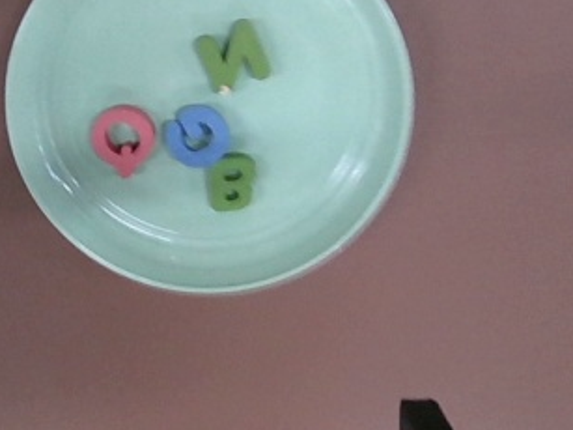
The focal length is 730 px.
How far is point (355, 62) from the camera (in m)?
0.366
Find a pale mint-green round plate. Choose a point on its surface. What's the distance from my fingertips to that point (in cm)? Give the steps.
Where the fingertips would meet: at (185, 412), depth: about 16.4 cm
Pale mint-green round plate: at (111, 25), depth: about 35.8 cm
Ahead = object depth - fingertip depth = 35.8 - 16.4 = 19.4 cm
Right of the fingertips: about -5.0 cm
Down from the fingertips: about -12.1 cm
Straight-line distance = sqrt(ahead^2 + right^2 + down^2) = sqrt(19.4^2 + (-5.0)^2 + (-12.1)^2) = 23.4 cm
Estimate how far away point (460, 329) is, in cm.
42.8
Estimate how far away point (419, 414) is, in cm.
13.9
